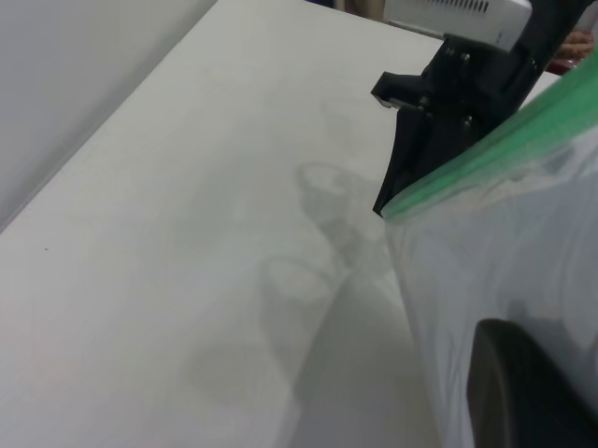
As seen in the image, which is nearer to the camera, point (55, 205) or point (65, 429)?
point (65, 429)

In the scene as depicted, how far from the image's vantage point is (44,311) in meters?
0.341

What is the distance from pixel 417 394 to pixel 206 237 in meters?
0.177

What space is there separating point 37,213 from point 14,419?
0.160m

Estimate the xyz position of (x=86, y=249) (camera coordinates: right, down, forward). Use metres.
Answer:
(-0.145, 0.013, 0.382)

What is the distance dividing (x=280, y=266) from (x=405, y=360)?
0.104 metres

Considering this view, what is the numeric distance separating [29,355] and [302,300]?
16.4 centimetres

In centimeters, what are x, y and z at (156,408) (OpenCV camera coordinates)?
(-8.1, 9.6, 31.2)

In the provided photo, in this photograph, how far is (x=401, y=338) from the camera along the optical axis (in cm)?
37.8

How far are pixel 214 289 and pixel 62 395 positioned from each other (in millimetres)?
110

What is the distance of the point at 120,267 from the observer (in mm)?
375

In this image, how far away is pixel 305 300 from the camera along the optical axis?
0.382 metres

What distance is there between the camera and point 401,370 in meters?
0.362

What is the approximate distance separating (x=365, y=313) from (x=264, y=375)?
0.275ft

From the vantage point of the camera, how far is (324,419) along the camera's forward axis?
0.329m

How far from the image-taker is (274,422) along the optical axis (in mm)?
319

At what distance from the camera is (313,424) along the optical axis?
1.064ft

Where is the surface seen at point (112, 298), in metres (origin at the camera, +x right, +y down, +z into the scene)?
(-0.119, 0.042, 0.357)

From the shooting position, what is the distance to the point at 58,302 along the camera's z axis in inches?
13.67
